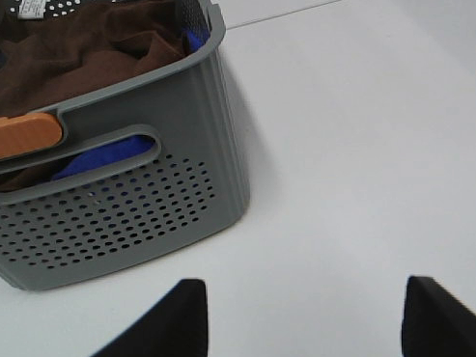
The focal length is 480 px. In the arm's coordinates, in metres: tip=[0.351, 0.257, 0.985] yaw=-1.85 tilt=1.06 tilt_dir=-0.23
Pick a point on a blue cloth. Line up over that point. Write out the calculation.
Blue cloth: pixel (107, 154)
Spot straight below the gripper: below the picture
Offset right in the picture ~ -0.148 m
Offset up in the picture ~ 0.182 m
Picture right, in the arm's axes = (cos(yaw), sin(yaw)) = (cos(-1.85), sin(-1.85)) = (-0.276, -0.961)
Picture up, in the arm's axes = (-sin(yaw), cos(yaw)) = (0.961, -0.276)
Move = offset right * picture right + offset up * picture up = -0.148 * (-0.276, -0.961) + 0.182 * (0.961, -0.276) = (0.216, 0.092) m
New position = tip + move = (0.351, 0.257) + (0.216, 0.092) = (0.567, 0.349) m
Length of the move = sqrt(0.216**2 + 0.092**2) = 0.235 m
Lined up to begin with (within 0.02 m)? 0.235 >= 0.02, so no
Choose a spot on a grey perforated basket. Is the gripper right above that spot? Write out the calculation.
Grey perforated basket: pixel (140, 216)
Spot straight below the gripper: below the picture
Offset right in the picture ~ -0.145 m
Offset up in the picture ~ 0.177 m
Picture right, in the arm's axes = (cos(yaw), sin(yaw)) = (cos(-1.85), sin(-1.85)) = (-0.276, -0.961)
Picture up, in the arm's axes = (-sin(yaw), cos(yaw)) = (0.961, -0.276)
Move = offset right * picture right + offset up * picture up = -0.145 * (-0.276, -0.961) + 0.177 * (0.961, -0.276) = (0.210, 0.090) m
New position = tip + move = (0.351, 0.257) + (0.210, 0.090) = (0.561, 0.347) m
Length of the move = sqrt(0.210**2 + 0.090**2) = 0.228 m
Lined up (within 0.02 m)? 0.228 >= 0.02, so no
